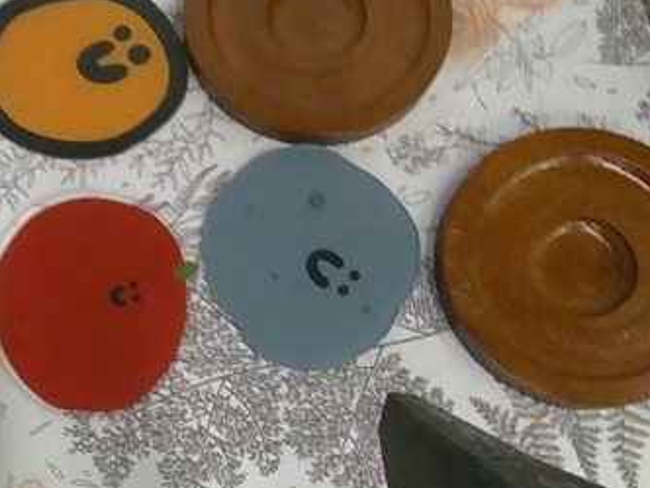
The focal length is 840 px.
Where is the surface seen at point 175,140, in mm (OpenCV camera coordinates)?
(-62, -42, 343)

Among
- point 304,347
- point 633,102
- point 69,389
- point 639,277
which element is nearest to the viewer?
point 69,389

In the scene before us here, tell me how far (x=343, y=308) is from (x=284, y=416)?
4.8 cm

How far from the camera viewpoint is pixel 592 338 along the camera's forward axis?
1.112 ft

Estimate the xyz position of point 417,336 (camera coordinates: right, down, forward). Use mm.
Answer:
(34, 36, 335)

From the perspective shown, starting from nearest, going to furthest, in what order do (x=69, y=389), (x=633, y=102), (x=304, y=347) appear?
1. (x=69, y=389)
2. (x=304, y=347)
3. (x=633, y=102)

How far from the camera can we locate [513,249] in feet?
1.128

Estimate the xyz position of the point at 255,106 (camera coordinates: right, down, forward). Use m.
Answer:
(-0.029, -0.054, 0.342)

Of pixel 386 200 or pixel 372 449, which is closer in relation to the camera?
pixel 372 449

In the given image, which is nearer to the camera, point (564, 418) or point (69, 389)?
point (69, 389)

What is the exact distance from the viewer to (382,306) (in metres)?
0.336

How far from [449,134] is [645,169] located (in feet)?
0.242

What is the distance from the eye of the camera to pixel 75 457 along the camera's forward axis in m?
0.299

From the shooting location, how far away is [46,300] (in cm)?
31.4

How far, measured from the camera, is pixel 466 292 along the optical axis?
333 mm

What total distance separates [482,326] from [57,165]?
0.577 feet

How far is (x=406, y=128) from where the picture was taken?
1.185ft

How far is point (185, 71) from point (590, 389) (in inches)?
7.83

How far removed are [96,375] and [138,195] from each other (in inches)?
2.94

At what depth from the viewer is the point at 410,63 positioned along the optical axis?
36.1 centimetres

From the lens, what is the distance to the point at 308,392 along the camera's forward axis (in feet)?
1.054

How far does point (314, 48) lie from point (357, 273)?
0.314ft

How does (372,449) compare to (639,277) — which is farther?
(639,277)
